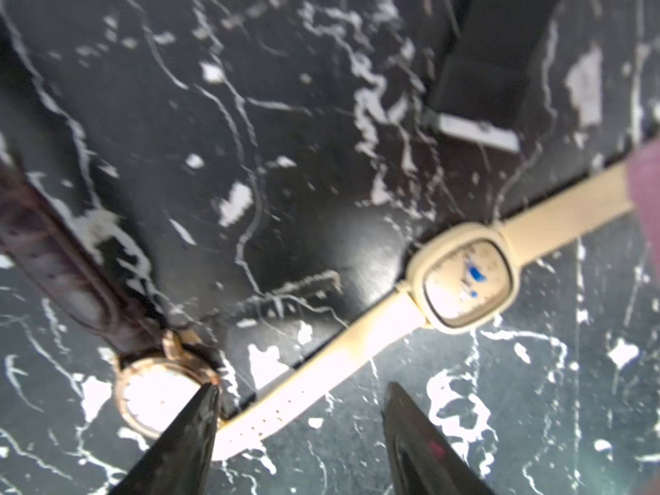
(1) Suppose the brown watch at 85,291 stays put and the cream watch at 377,331 is blown toward it. Would the cream watch at 377,331 drift to the right in the photo? Answer in JSON.
Solution: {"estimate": "no"}
(2) Someone facing the camera is told to glance toward the brown watch at 85,291. With 12 o'clock straight ahead, should they glance nearer 9 o'clock or 3 o'clock? Answer in JSON.
Solution: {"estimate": "3 o'clock"}
